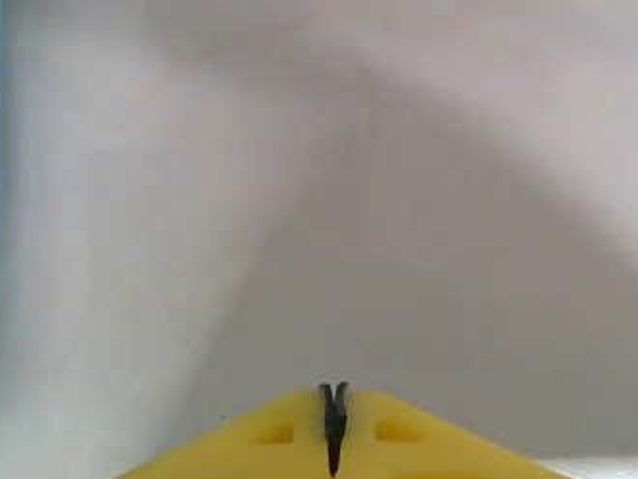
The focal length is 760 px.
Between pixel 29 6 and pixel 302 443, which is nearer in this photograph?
pixel 302 443

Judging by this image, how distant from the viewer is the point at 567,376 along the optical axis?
0.515 ft

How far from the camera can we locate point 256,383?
5.87 inches

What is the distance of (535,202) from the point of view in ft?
0.479

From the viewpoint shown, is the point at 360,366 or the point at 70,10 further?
the point at 360,366

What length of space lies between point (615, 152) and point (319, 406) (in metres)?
0.089

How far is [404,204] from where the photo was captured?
0.143m

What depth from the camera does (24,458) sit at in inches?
5.81

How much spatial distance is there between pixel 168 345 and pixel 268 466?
0.074 metres

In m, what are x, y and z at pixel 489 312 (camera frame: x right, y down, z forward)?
(0.033, 0.014, 0.151)

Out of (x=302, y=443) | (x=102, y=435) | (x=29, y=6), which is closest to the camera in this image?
(x=302, y=443)

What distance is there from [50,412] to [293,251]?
54 mm

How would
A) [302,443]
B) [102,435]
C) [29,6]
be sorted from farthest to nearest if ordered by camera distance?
[102,435]
[29,6]
[302,443]

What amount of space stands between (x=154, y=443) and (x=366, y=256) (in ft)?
0.177

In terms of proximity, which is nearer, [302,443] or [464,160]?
[302,443]

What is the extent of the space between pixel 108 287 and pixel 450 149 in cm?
6.8

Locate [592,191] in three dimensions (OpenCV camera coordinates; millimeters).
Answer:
(54, -10, 147)

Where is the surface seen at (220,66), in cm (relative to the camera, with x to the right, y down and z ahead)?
(-1.8, -3.1, 13.2)

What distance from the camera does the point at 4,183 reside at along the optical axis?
0.434 ft

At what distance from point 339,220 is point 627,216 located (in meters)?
0.058

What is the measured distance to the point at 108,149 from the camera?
0.438ft

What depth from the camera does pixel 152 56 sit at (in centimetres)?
13.0

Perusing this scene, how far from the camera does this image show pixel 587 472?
6.45 inches
